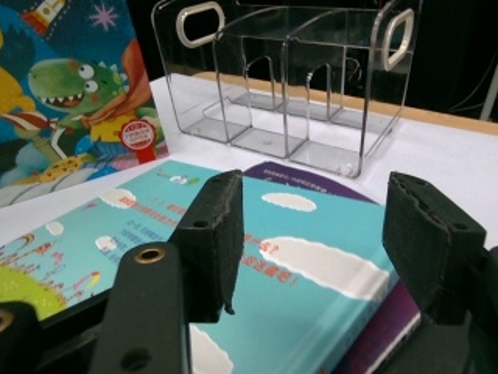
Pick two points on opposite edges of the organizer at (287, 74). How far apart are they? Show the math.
True size ≈ 26.2 cm
Opposite edges: (170, 88), (405, 88)
Size in the image = 405 - 170 = 235 px
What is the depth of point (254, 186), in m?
0.236
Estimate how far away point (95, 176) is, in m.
0.346
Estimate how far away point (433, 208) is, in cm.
8.2
